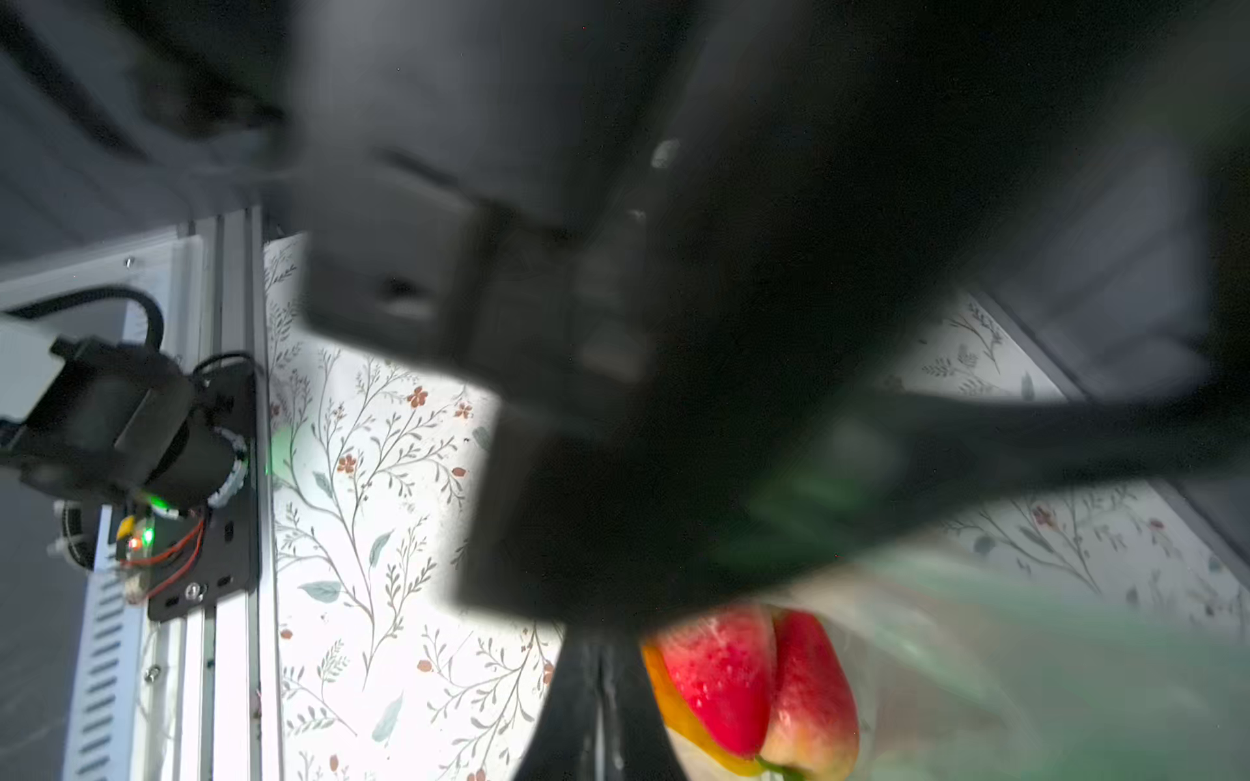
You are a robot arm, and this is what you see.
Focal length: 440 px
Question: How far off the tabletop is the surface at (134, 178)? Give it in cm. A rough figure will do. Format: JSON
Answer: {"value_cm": 6}

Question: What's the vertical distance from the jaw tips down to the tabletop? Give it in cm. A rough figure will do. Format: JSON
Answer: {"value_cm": 26}

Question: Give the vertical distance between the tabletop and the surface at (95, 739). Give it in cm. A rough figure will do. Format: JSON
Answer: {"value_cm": 0}

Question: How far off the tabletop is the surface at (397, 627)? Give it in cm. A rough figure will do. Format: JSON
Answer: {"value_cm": 0}

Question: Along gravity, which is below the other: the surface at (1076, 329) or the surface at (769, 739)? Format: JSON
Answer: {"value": "surface at (1076, 329)"}

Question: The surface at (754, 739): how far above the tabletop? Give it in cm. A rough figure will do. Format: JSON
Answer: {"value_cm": 11}

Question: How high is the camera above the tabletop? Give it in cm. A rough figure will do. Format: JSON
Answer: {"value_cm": 37}

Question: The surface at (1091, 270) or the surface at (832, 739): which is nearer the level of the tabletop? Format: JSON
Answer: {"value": "surface at (1091, 270)"}

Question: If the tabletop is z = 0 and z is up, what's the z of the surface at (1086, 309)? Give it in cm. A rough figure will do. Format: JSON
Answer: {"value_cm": 3}

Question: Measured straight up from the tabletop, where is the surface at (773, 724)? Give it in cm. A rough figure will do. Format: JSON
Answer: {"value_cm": 11}

